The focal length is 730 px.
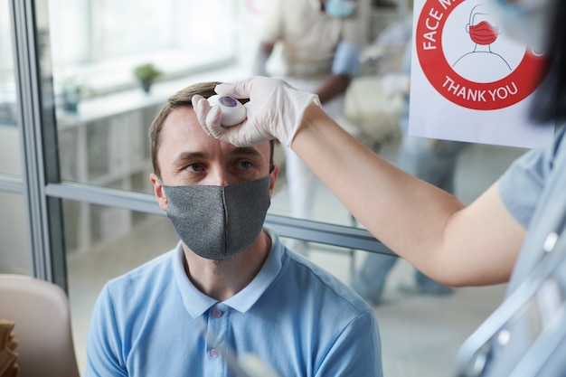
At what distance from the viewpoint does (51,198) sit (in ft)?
7.26

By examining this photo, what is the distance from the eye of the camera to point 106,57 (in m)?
4.94

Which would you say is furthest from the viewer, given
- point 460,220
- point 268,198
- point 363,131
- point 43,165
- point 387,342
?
point 363,131

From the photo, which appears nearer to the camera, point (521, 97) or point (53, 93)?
point (521, 97)

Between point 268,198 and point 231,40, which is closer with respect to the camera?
point 268,198

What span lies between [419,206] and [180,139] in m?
0.56

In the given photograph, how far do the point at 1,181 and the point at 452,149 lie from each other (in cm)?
196

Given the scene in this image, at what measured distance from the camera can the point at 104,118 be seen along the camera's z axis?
13.4ft

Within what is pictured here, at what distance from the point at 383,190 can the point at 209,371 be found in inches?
22.6

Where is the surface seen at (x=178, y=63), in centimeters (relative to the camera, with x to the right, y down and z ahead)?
(-77, -92, 540)

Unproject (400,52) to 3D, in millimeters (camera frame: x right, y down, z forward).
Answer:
(772, -887, 4777)

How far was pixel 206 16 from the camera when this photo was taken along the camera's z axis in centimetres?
595

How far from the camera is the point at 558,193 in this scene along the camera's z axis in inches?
32.3

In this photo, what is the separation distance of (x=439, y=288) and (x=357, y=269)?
83cm

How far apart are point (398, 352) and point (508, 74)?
156 cm

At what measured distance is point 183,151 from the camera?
1.42 meters

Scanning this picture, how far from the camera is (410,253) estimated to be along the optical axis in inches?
42.1

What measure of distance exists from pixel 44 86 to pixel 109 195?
0.39 metres

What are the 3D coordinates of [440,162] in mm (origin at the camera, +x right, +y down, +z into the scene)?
(657, -109, 3041)

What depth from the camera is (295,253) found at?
59.1 inches

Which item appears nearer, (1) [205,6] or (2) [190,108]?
(2) [190,108]

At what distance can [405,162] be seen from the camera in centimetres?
316

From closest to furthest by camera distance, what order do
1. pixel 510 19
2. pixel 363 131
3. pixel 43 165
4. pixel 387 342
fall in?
pixel 510 19 → pixel 43 165 → pixel 387 342 → pixel 363 131
